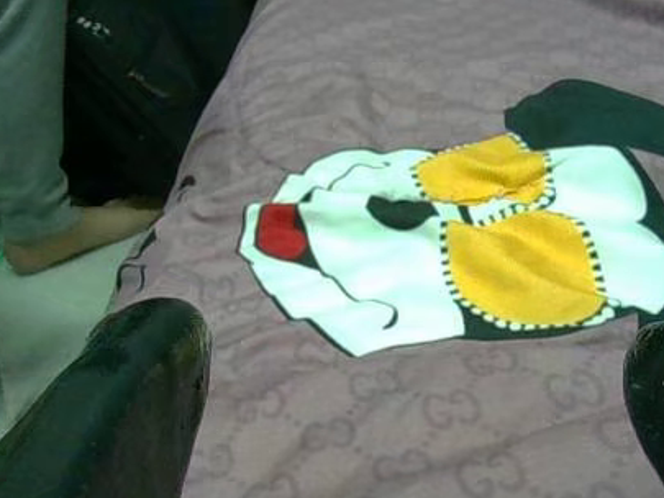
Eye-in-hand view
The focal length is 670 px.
Seen from the camera, the spot at pixel column 369, row 415 lies at a depth of 192 millimeters.
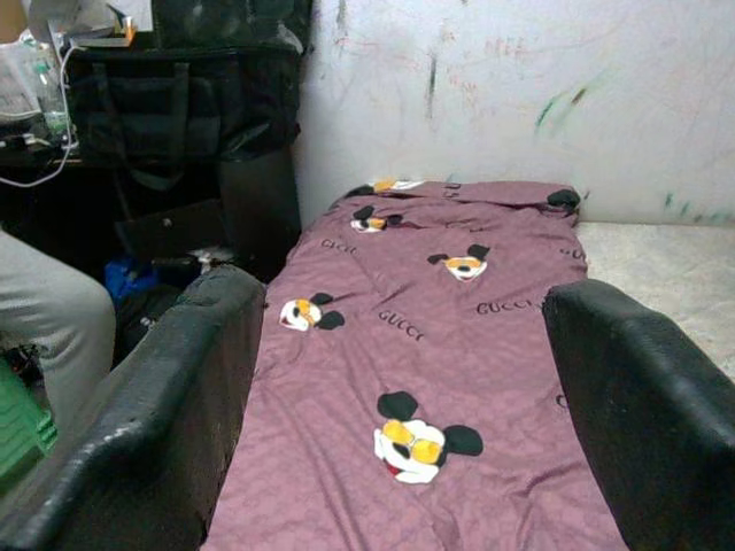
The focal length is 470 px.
Seen from the camera, the spot at pixel column 46, row 268 lies at a depth of 851 millimeters.
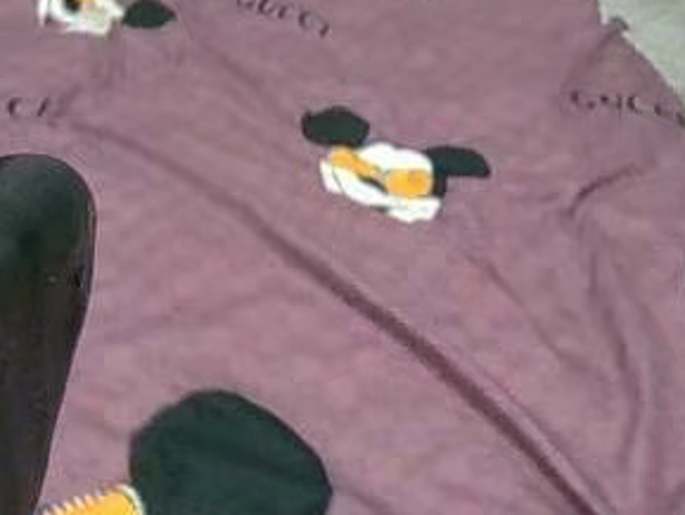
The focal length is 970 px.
Seen from the camera, the mauve sheet at column 283, row 60 lies at a depth of 795 millimeters.
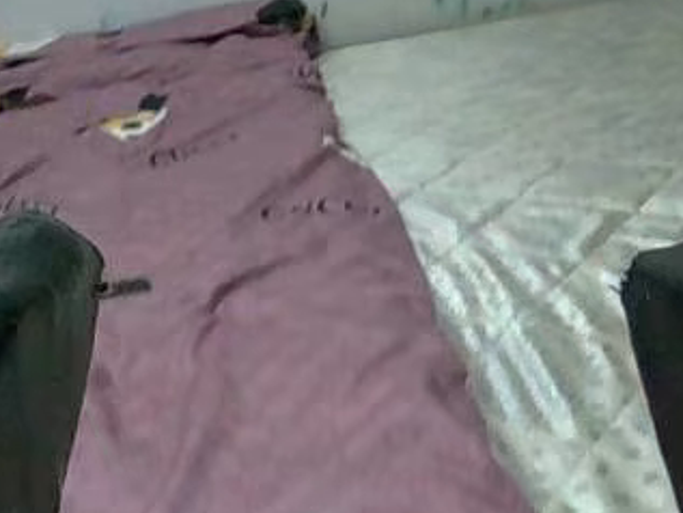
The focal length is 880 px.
Seen from the camera, the spot at pixel column 3, row 210 lies at a depth of 838 millimeters.
